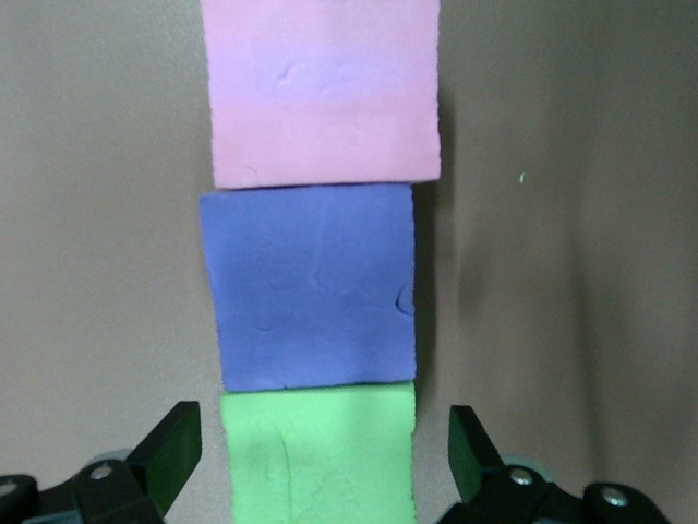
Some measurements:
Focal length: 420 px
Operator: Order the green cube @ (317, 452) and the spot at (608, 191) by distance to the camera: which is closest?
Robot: The green cube @ (317, 452) is in front.
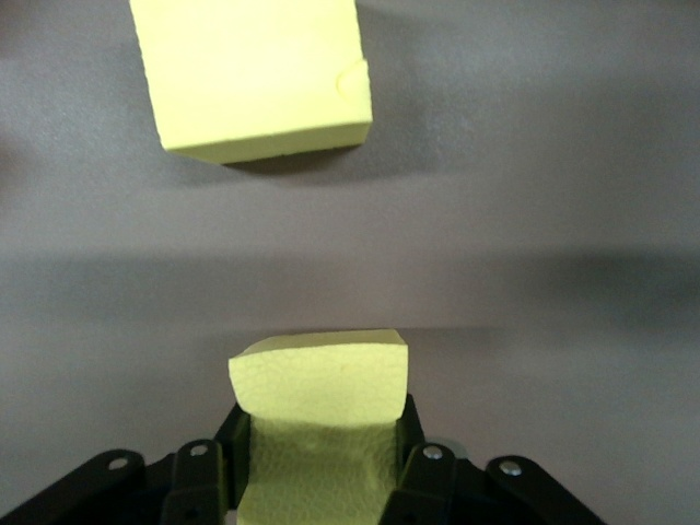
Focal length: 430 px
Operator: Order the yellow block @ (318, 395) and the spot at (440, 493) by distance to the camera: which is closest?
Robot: The spot at (440, 493) is in front.
